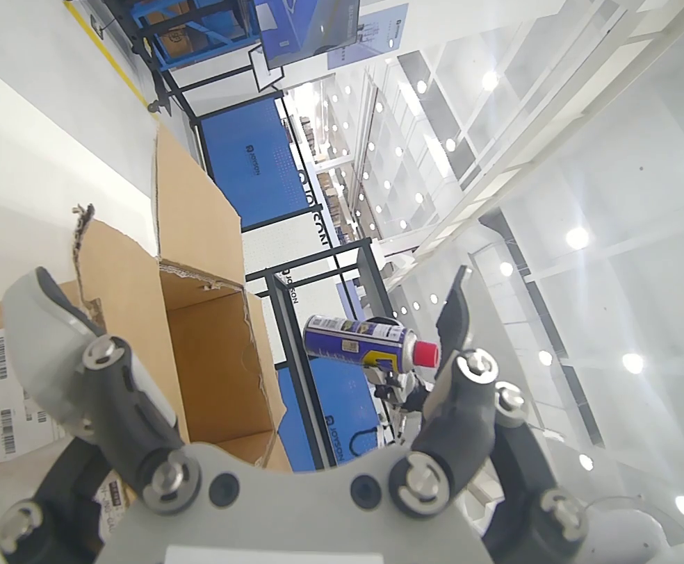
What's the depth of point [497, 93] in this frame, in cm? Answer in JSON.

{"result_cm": 441.7}

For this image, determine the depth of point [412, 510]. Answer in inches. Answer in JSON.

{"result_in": 2.3}

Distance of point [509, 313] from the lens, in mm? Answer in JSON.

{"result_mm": 5206}

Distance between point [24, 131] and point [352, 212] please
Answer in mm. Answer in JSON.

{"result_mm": 5219}

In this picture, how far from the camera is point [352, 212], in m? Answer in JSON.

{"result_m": 5.410}

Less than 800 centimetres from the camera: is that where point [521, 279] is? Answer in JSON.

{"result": true}

